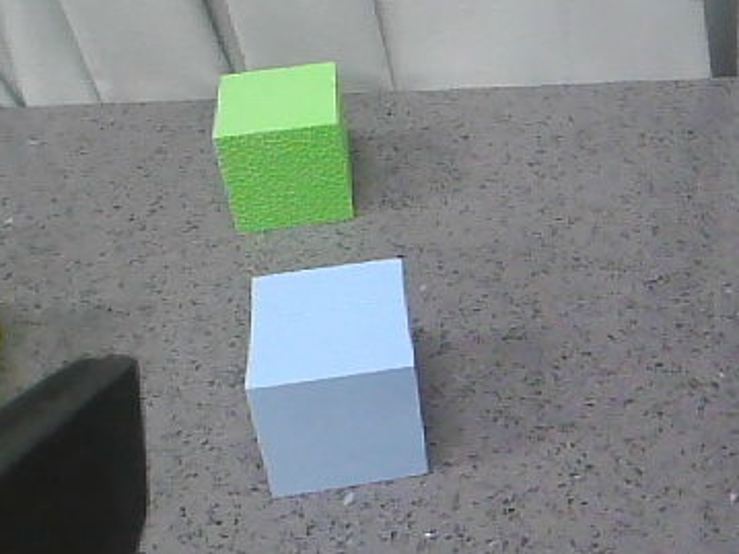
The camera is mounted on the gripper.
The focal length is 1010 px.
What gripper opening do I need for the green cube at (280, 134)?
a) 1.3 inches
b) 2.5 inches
b
